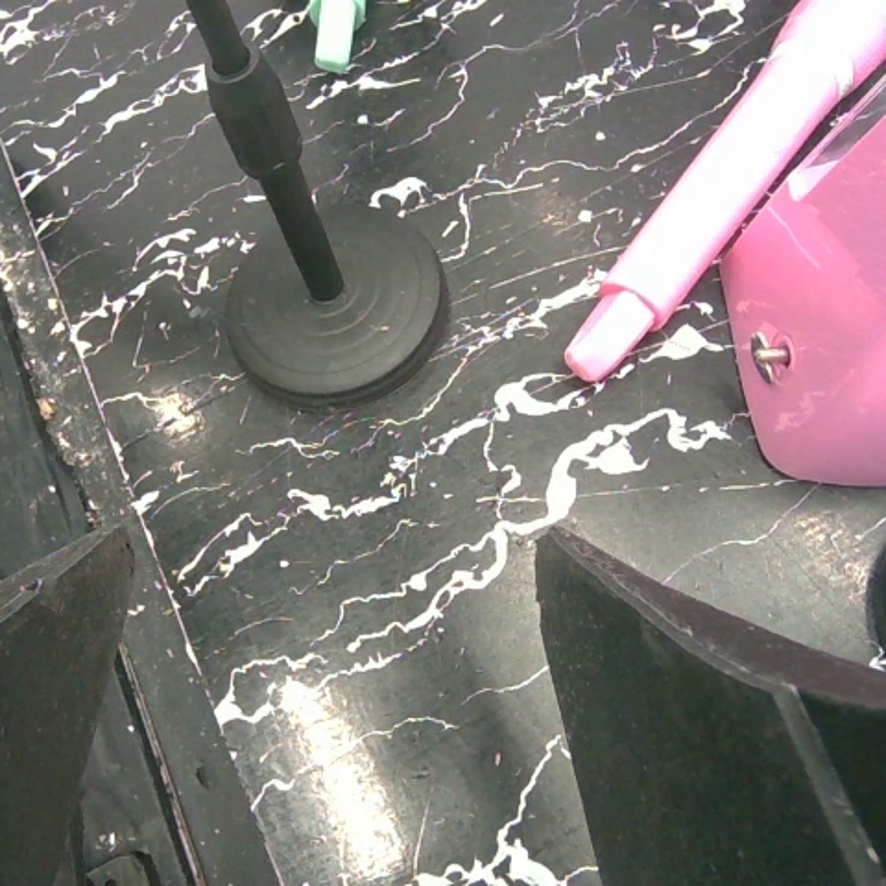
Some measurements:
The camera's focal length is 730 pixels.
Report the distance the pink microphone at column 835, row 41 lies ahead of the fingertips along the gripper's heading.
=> ~9.9 inches
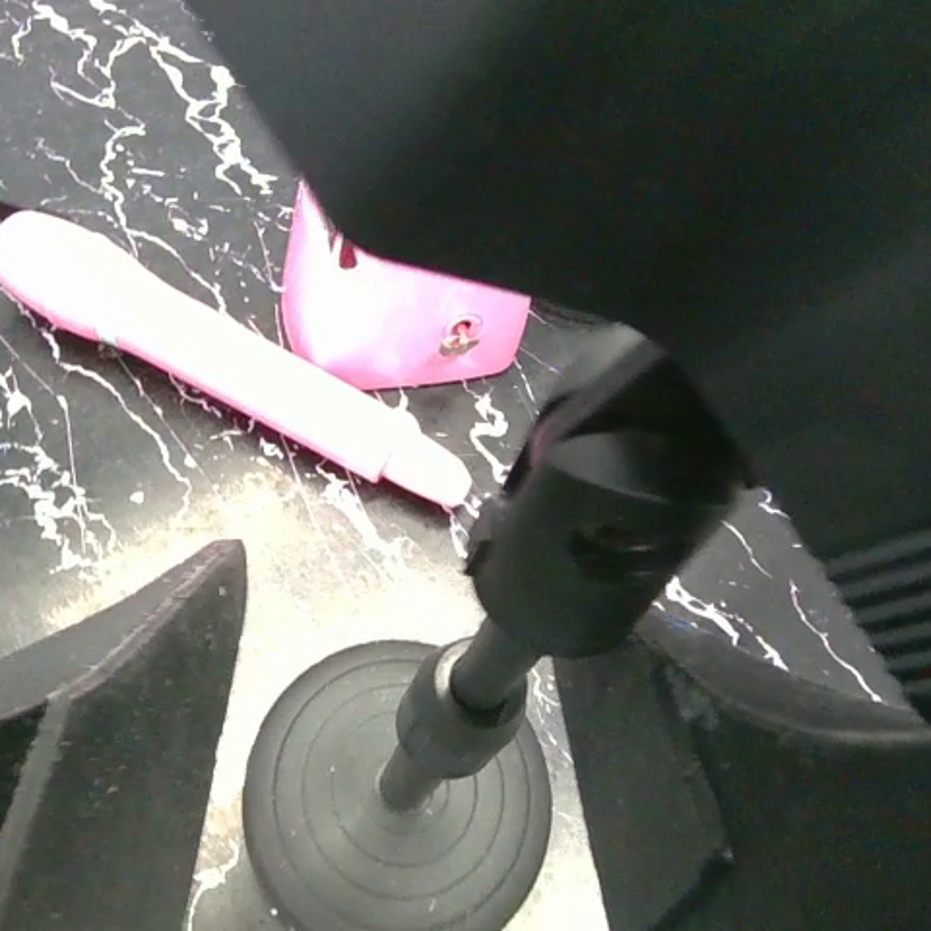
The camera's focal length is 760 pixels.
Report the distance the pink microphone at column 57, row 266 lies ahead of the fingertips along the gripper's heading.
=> ~7.7 inches
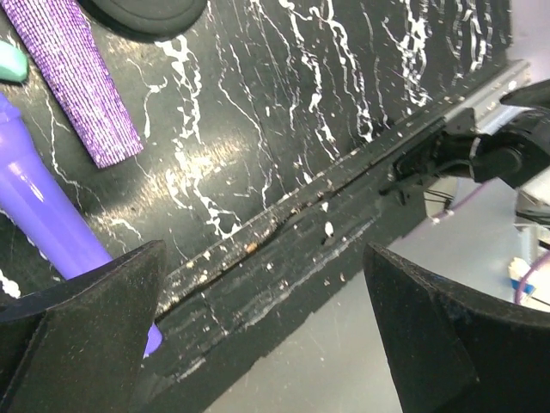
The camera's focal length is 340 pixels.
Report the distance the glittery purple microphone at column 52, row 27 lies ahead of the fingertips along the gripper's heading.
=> ~5.0 inches
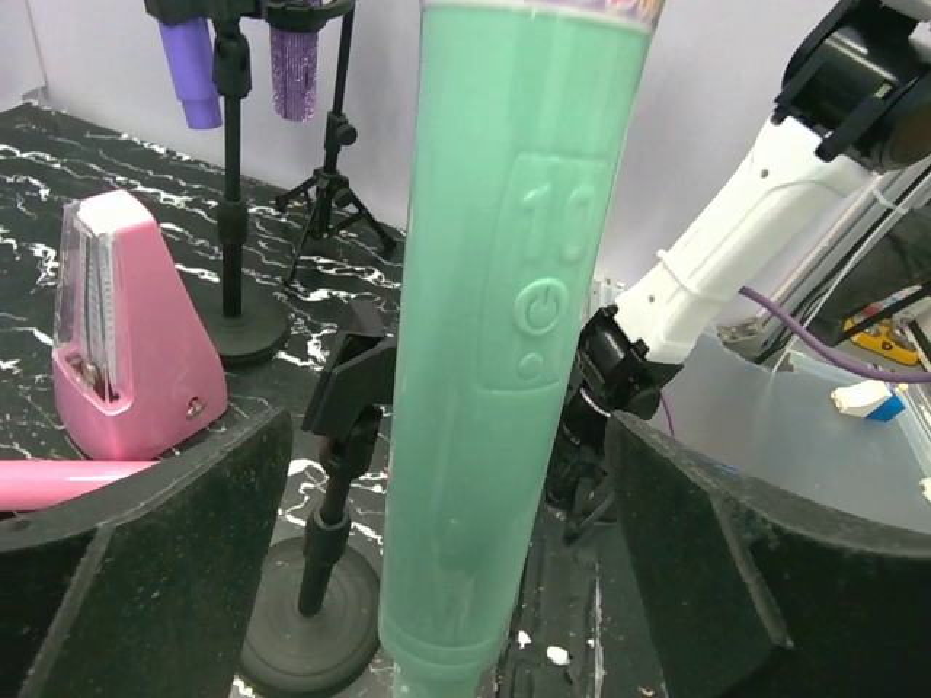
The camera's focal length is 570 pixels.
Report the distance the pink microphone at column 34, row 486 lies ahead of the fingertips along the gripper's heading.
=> ~3.6 inches
